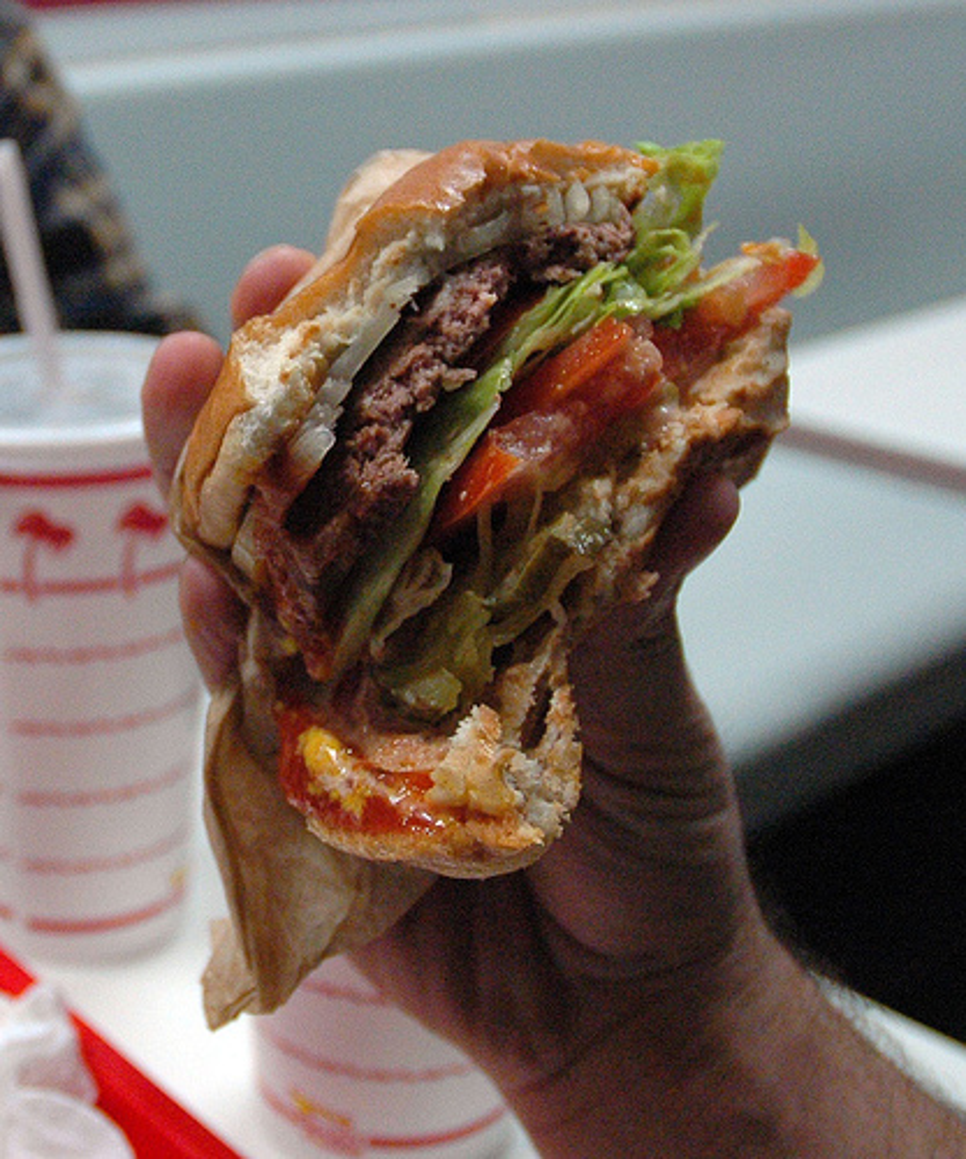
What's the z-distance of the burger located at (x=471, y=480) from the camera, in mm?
~294 mm.
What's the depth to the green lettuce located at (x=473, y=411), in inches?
~11.8 in.
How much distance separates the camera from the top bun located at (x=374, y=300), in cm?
~29.0 cm.
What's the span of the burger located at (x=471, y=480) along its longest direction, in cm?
~11.7 cm.
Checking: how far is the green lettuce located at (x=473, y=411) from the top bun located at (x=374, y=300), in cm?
~2.4 cm.
